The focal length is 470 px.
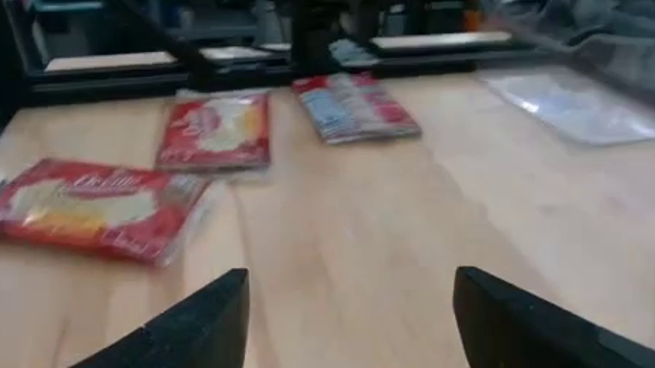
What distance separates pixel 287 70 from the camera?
23.11 inches

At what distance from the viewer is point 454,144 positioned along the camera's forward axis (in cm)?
47.0

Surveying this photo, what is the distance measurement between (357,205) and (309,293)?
10.5cm

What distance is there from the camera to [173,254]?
0.32 meters

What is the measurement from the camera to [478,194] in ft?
1.29

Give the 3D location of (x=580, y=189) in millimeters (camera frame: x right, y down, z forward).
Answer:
(214, 5, 406)

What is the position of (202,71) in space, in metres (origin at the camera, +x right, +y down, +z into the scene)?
(-0.149, -0.133, 0.555)

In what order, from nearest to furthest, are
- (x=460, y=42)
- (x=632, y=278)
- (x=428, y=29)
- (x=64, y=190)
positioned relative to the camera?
(x=632, y=278), (x=64, y=190), (x=460, y=42), (x=428, y=29)

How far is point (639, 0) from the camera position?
3449 millimetres

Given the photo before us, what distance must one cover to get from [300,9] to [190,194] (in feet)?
0.98

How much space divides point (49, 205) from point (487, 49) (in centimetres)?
52.9

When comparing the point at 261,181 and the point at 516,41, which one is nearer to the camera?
the point at 261,181

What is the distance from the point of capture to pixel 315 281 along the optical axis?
0.989 ft

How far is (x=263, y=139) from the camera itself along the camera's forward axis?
44.2cm

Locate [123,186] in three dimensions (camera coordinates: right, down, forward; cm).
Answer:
(-16.1, 0.2, 36.3)

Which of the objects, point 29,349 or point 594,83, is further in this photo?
point 594,83

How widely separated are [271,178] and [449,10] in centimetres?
273.0

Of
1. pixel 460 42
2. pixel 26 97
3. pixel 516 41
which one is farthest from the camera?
pixel 460 42

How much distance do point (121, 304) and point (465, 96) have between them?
1.496 feet

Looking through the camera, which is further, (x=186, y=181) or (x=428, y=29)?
(x=428, y=29)

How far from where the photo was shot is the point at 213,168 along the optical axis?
403mm

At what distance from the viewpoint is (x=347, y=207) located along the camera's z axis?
37.3cm

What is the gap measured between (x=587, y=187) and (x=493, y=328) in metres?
0.37
